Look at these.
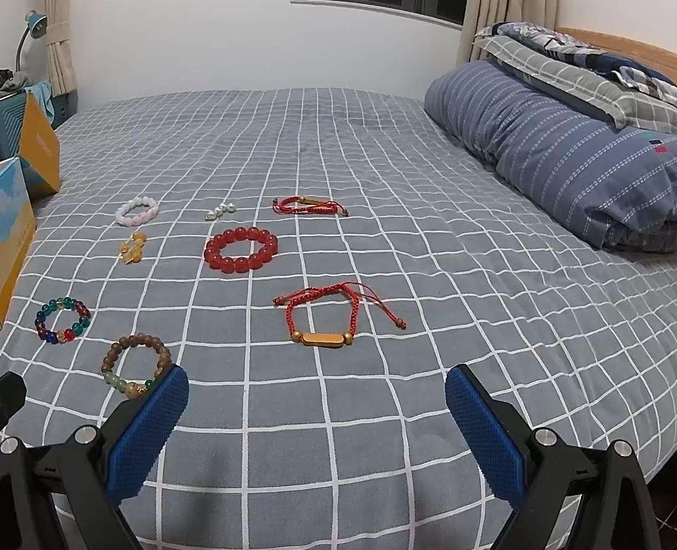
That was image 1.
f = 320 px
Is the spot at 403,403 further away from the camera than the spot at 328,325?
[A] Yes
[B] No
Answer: B
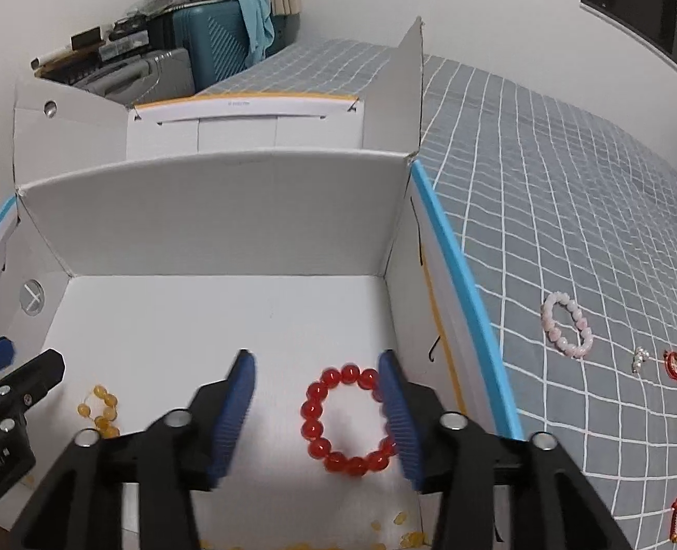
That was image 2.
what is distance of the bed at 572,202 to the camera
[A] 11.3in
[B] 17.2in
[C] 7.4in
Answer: B
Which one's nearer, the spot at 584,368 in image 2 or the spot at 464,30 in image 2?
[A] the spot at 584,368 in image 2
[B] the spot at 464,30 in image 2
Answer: A
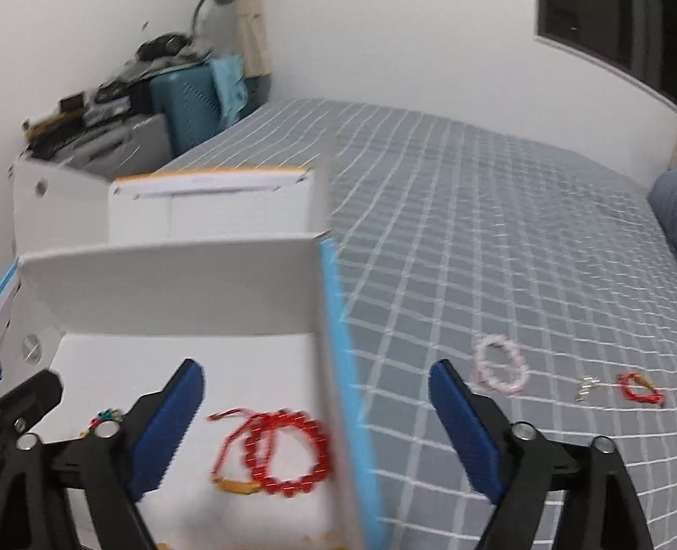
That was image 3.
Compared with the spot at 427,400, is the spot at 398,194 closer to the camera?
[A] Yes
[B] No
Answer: B
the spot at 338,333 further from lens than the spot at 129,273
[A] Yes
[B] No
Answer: B
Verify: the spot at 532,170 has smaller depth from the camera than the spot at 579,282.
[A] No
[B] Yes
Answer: A
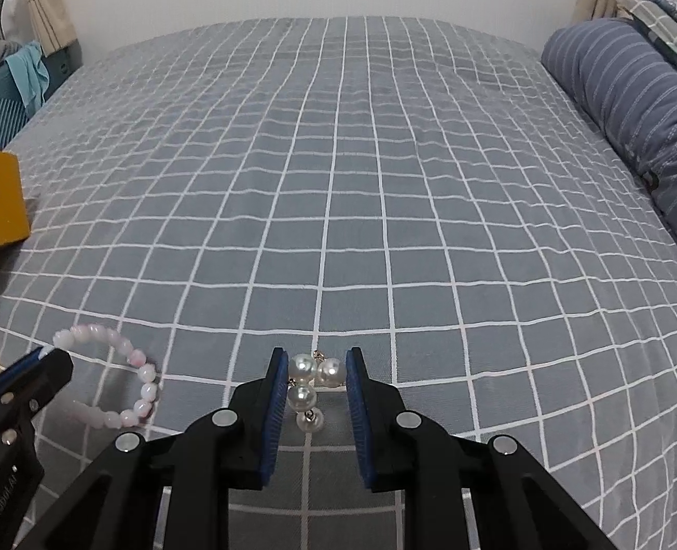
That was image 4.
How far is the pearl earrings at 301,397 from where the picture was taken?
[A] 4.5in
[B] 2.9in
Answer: A
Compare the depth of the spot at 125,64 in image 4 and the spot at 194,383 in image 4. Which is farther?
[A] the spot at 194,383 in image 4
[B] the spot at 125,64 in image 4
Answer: B
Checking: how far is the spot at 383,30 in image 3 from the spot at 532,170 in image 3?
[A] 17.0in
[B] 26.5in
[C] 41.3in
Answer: B
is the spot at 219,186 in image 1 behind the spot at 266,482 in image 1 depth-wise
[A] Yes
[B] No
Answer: A
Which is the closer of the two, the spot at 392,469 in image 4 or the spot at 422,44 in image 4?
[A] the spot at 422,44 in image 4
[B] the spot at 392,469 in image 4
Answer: B
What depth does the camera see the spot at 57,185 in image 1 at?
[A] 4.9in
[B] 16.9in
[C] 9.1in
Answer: B
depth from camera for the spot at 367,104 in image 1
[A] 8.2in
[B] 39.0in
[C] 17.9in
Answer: B
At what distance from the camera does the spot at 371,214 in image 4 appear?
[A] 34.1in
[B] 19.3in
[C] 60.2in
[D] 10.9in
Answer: D
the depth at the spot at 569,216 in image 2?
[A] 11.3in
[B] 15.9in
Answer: B
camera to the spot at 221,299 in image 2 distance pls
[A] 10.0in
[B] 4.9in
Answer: A
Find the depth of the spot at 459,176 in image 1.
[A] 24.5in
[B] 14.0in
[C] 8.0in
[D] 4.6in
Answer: A
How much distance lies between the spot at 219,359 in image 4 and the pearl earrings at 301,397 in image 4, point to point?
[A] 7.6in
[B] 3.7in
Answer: B
